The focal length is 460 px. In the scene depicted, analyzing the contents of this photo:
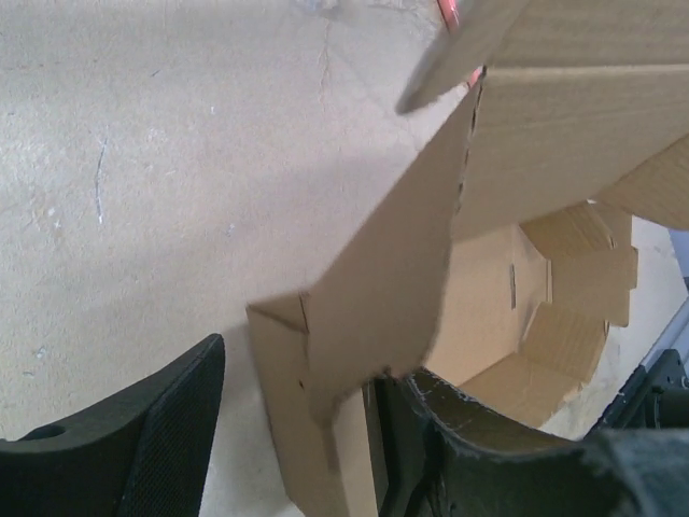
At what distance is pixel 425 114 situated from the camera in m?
0.325

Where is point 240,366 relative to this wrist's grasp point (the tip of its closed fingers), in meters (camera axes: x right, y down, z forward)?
(-0.032, 0.023, 0.056)

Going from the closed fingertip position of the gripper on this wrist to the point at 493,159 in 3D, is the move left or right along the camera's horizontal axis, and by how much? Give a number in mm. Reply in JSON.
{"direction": "right", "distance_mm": 53}

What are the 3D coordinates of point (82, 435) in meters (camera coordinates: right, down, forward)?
(-0.039, 0.027, 0.067)

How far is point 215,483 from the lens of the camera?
0.187 meters

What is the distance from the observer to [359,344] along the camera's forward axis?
10.8 centimetres

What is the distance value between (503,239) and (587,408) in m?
0.187

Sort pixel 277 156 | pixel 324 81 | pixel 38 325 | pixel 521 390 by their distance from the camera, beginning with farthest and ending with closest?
pixel 521 390, pixel 324 81, pixel 277 156, pixel 38 325

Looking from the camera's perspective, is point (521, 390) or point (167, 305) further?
point (521, 390)

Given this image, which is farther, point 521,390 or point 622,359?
point 622,359

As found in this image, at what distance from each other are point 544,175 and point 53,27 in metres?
0.197

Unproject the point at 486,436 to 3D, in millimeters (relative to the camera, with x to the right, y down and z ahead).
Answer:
(21, 27, 71)

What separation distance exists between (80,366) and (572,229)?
283mm

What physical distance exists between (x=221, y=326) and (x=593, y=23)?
0.556ft

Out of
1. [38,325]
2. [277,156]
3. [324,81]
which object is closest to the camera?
[38,325]

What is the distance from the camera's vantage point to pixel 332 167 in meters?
0.260

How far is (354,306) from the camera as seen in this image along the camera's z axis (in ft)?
0.357

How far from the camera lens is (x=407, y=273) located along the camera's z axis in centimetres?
9.3

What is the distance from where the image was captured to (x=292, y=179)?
242 millimetres

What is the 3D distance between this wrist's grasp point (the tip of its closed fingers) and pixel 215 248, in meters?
0.080

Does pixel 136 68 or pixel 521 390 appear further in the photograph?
pixel 521 390

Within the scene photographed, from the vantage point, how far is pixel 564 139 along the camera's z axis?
0.431 ft

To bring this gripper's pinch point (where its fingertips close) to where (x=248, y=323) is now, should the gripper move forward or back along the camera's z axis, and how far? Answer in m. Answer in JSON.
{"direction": "forward", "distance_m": 0.062}

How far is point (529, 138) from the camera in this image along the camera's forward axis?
118 millimetres

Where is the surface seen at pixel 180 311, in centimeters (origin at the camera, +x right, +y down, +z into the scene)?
(-6.9, 2.2, 19.1)

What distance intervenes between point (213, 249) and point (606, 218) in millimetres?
230

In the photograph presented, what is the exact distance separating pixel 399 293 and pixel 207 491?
5.59 inches
